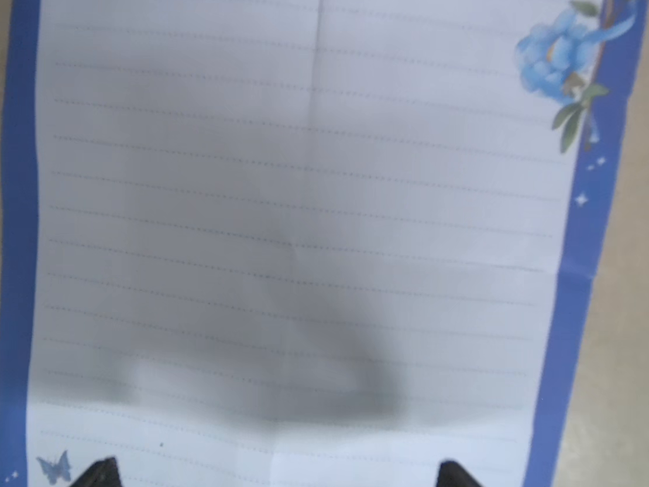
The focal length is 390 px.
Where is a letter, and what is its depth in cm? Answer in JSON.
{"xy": [285, 124], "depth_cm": 10.9}
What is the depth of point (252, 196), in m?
0.112
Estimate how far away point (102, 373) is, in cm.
11.9
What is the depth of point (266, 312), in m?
0.115
